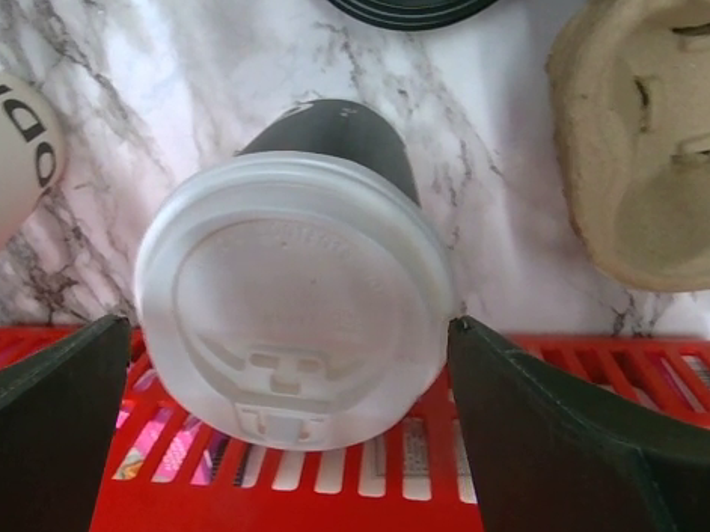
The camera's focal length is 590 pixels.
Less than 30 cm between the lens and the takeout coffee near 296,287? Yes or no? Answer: yes
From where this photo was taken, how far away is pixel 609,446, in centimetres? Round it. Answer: approximately 7 cm
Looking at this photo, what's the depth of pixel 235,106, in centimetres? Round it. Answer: approximately 24 cm
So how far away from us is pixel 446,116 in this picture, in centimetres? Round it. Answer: approximately 24 cm
